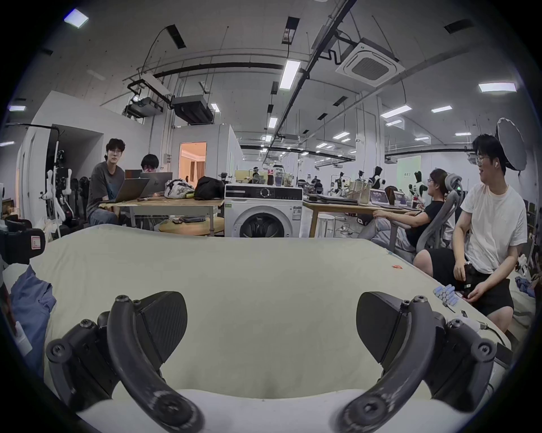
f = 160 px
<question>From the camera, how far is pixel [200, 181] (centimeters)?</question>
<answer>110.6 centimeters or so.</answer>
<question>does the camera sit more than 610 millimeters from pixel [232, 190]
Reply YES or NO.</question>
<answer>YES</answer>
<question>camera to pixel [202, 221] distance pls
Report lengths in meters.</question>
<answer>It's about 1.671 meters away.</answer>
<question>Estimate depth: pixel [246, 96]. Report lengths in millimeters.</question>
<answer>The depth is 6046 millimeters.</answer>
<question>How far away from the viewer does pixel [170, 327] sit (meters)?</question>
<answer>About 0.068 meters.</answer>
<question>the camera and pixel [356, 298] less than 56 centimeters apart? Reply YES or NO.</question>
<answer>YES</answer>
